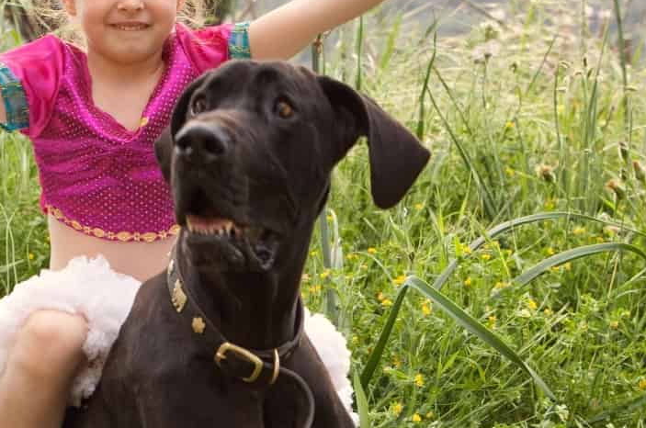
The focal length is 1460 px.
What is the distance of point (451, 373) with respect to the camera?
4.02m

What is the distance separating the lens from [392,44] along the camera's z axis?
19.7 feet

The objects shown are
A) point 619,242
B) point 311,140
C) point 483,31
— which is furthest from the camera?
point 483,31

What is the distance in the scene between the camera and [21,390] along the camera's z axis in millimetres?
3056

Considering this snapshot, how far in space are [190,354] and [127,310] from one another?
1.43 ft

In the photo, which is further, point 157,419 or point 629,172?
point 629,172

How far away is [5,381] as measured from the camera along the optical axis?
10.1 ft

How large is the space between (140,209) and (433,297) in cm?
72

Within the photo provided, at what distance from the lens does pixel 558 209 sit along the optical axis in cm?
480

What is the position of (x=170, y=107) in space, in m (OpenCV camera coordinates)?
(-0.35, -0.24, 3.32)

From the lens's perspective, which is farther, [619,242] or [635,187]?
[635,187]

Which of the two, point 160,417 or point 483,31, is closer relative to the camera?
point 160,417

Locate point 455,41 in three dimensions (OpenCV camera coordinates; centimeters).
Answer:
(54, -71, 609)

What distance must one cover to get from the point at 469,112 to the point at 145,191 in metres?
2.18

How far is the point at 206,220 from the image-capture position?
2605 mm

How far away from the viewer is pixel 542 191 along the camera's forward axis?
4881 mm

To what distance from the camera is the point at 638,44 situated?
6507mm

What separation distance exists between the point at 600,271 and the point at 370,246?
0.74 meters

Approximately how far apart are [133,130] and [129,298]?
41 centimetres

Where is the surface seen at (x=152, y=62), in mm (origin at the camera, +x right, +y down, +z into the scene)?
(-401, -354, 3425)

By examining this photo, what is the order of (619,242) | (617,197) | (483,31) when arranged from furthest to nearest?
(483,31) > (617,197) > (619,242)

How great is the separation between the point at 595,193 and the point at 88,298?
2.21 metres

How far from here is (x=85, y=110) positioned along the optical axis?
3.33m
